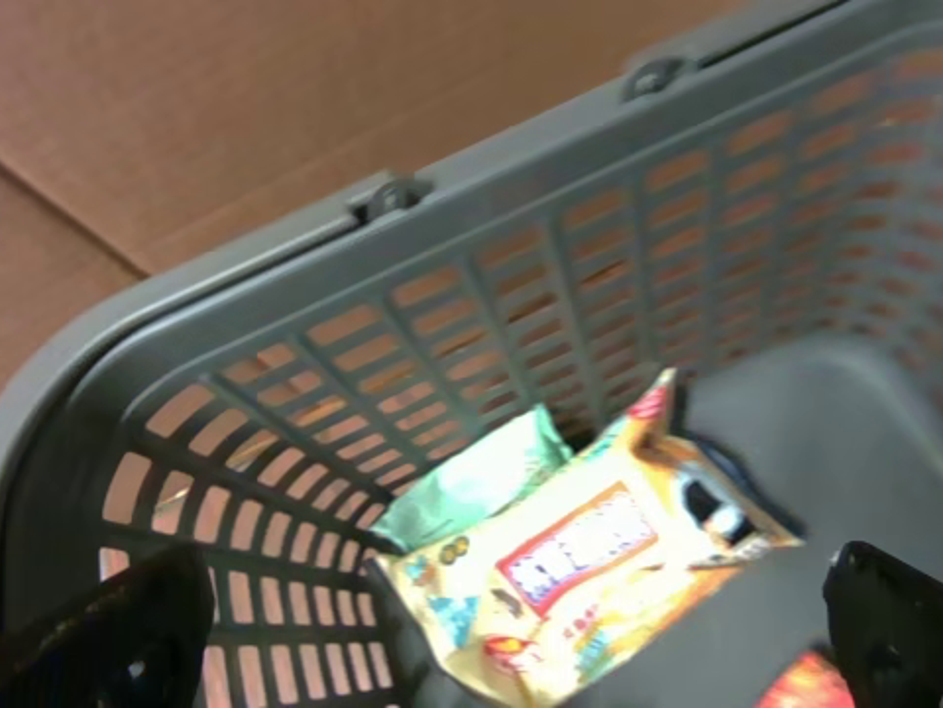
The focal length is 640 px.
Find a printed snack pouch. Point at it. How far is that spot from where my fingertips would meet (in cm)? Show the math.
Where the fingertips would meet: at (507, 581), depth: about 9.5 cm
Printed snack pouch: at (541, 592), depth: about 35.0 cm
Forward = object depth - fingertip depth = 35.0 - 9.5 = 25.5 cm
Right of the fingertips: about 1.6 cm
Down from the fingertips: about 9.6 cm
Total distance = sqrt(forward^2 + right^2 + down^2) = sqrt(25.5^2 + 1.6^2 + 9.6^2) = 27.3 cm
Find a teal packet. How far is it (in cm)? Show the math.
Position in the image: (501, 469)
Edges: (387, 538), (559, 433)
Size in pixels = sqrt((559 - 387)^2 + (538 - 433)^2) = 202 px
Actual size: about 11.9 cm
Depth = focal length * actual size / size in pixels = 640 * 11.9 / 202 = 37.7 cm
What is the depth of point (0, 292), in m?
0.320
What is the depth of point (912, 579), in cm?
7.8
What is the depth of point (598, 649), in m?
0.351
